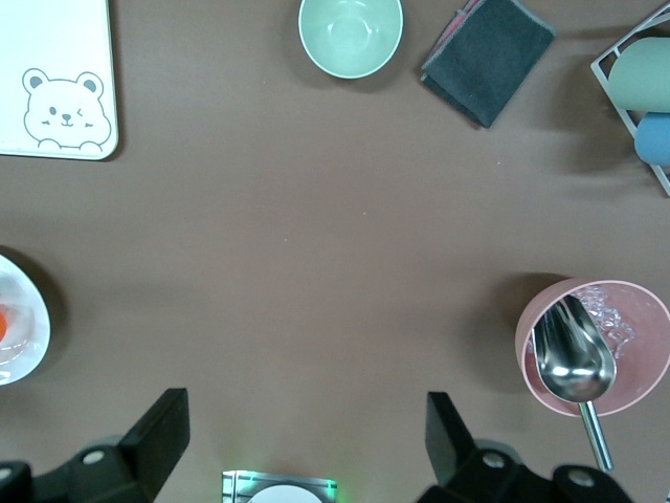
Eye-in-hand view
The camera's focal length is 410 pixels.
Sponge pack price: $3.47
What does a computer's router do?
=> A router passes data between networks, such as a home network and the internet.
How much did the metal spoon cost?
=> I can't tell the spoon's cost from the photo.
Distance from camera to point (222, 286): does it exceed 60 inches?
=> No
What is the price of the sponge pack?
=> The sponge pack costs $3.47.
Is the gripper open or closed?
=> It is open.
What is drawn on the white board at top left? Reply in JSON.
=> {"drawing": "bear"}
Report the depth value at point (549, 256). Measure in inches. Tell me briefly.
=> Estimated at 23.0 inches.
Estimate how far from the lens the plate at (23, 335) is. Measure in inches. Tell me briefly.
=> About 23.8 inches from the camera.
